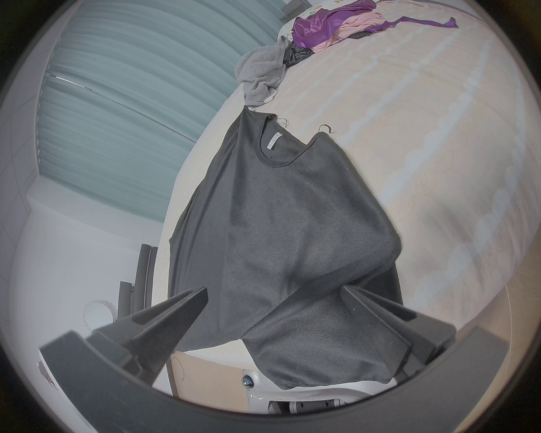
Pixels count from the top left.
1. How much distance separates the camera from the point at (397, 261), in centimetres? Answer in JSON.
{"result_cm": 8.0}
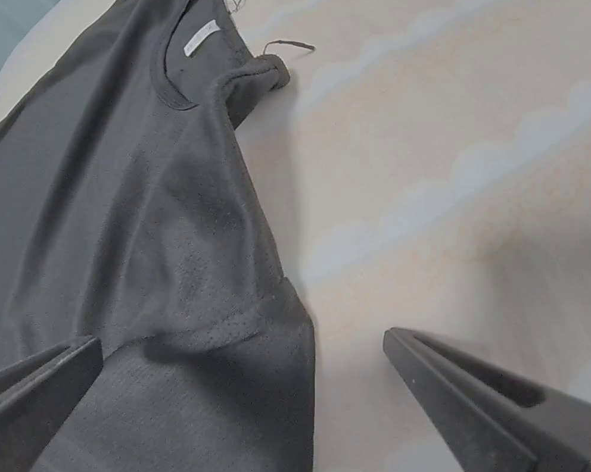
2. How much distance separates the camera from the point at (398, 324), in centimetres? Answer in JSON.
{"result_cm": 9.6}
